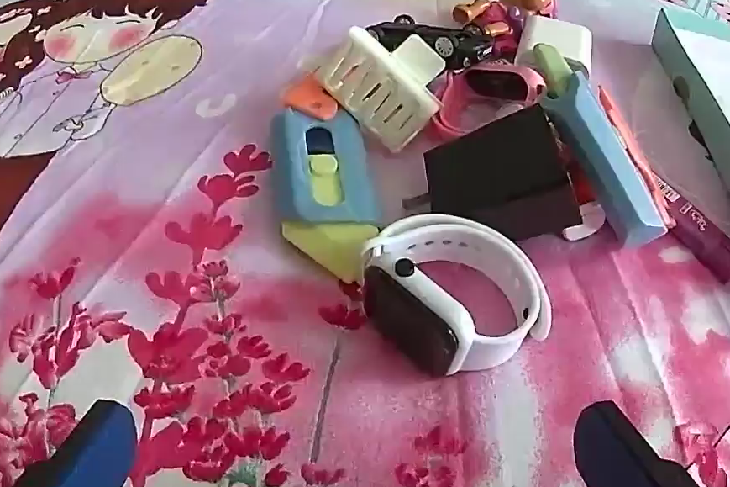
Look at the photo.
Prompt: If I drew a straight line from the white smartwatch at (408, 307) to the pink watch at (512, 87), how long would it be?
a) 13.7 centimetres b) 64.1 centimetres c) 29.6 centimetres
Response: a

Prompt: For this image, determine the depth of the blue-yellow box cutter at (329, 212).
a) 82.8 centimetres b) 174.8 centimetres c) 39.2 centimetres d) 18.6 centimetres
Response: d

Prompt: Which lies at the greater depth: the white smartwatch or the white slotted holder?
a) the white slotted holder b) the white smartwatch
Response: a

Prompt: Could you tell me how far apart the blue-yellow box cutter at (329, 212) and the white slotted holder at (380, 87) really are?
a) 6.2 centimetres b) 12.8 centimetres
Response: a

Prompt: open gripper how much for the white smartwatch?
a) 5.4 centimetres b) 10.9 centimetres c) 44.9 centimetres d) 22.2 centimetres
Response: a

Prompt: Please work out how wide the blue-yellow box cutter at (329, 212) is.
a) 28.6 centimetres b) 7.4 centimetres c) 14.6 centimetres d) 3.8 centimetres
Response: d

